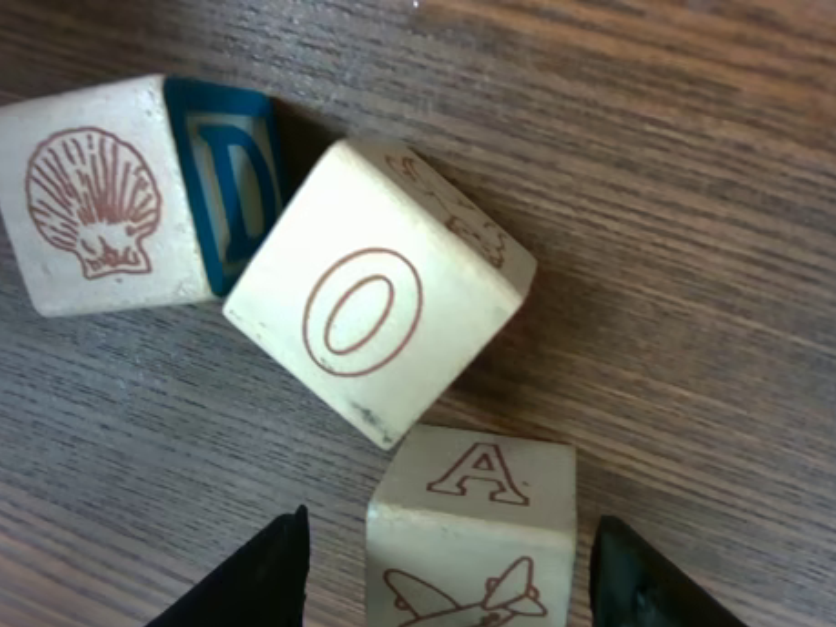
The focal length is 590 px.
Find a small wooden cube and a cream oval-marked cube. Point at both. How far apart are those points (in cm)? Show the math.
Small wooden cube: at (133, 164), depth ≈ 7.7 cm
Cream oval-marked cube: at (385, 283), depth ≈ 7.3 cm
Gap across the image ≈ 3.7 cm
Depth gap = 7.7 - 7.3 = 0.4 cm
Total distance = √(gap across the image² + depth gap²) = √(3.7² + 0.4²) = 3.7 cm
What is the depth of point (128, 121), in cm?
7.5
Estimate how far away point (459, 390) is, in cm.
10.9
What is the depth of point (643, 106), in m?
0.090
